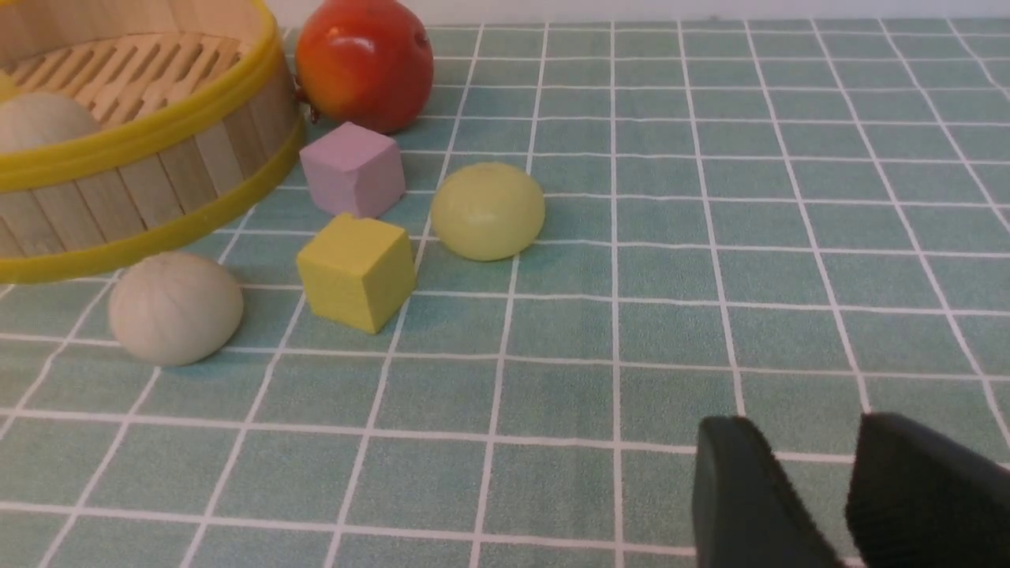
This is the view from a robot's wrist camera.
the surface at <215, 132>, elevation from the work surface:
47 mm
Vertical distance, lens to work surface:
231 mm
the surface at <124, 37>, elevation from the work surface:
32 mm
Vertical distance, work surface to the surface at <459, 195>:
34 mm
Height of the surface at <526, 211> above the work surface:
26 mm
